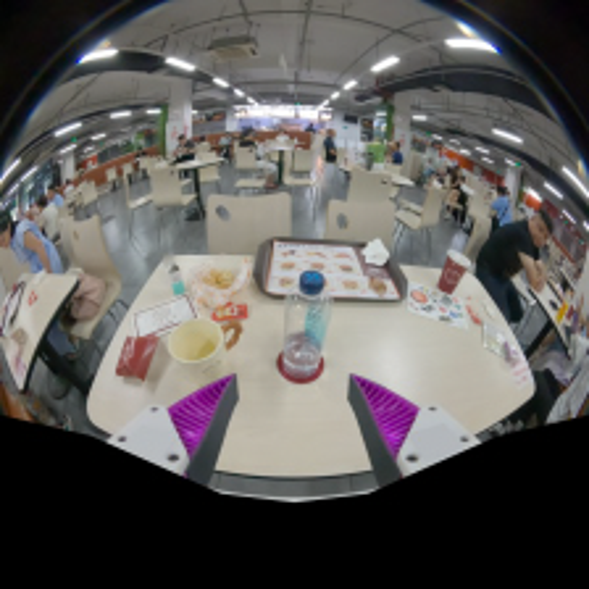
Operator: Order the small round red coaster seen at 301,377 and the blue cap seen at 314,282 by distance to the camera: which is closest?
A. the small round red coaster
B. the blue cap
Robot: B
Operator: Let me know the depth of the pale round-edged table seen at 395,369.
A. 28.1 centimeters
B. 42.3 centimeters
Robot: B
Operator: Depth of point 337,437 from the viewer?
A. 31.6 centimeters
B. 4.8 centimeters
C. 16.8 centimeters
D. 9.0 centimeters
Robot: A
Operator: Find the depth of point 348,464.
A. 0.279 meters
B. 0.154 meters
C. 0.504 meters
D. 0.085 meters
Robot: A
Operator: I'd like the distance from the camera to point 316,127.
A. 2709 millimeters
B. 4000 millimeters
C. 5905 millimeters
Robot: C
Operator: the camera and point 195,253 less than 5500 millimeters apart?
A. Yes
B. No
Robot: A
